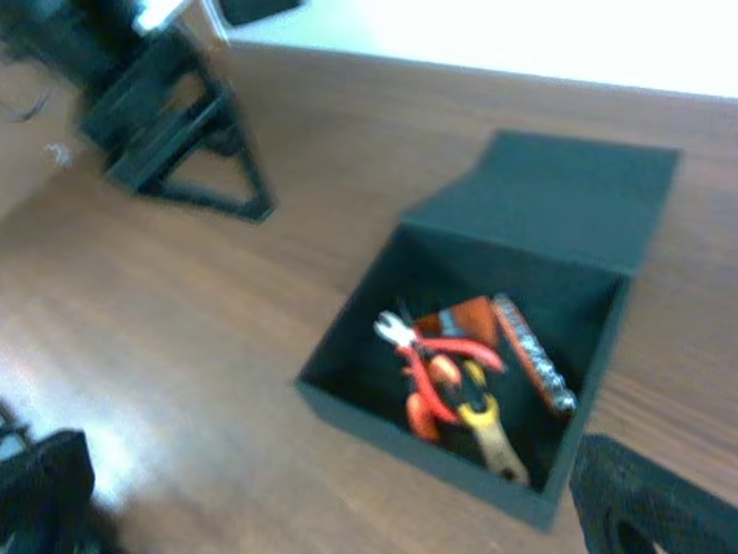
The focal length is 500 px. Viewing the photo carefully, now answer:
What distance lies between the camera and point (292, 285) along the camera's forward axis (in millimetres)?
560

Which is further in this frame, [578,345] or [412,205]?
[412,205]

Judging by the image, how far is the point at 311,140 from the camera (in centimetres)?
72.6

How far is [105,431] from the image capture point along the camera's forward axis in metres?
0.49

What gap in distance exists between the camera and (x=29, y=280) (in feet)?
2.23

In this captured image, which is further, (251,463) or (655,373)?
(251,463)

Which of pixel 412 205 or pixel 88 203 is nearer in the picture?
pixel 412 205

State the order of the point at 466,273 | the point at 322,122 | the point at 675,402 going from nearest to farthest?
1. the point at 675,402
2. the point at 466,273
3. the point at 322,122

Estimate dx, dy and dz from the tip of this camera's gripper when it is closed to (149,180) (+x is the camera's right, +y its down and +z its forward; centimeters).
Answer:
(-9.4, -7.9, 13.0)

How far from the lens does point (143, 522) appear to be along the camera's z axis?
426 millimetres

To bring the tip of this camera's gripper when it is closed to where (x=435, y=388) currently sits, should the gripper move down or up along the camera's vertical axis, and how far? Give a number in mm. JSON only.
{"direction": "down", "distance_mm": 57}

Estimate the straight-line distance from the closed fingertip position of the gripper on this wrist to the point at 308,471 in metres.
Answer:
0.36

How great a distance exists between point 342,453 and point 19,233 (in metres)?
0.68

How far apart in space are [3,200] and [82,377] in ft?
1.53

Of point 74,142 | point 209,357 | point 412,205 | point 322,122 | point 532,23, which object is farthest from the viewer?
point 74,142

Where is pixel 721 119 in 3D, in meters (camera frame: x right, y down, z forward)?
(0.382, -0.171, 0.567)

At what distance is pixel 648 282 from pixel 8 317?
2.500 ft

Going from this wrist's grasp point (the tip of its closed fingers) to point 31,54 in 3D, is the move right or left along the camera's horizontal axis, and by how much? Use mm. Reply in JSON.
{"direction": "left", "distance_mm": 151}

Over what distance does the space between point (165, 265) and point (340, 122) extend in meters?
0.33

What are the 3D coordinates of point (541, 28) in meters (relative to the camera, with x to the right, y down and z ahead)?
(0.221, -0.319, 0.654)

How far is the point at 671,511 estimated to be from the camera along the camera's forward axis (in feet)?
0.23

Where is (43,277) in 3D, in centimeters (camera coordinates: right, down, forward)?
(-46.5, 0.1, 67.7)

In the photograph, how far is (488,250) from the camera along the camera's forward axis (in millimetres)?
436

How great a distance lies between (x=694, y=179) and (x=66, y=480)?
59.8cm

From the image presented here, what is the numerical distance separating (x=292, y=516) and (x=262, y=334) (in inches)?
7.42

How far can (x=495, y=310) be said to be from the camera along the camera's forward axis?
472 millimetres

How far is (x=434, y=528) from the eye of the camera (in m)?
0.38
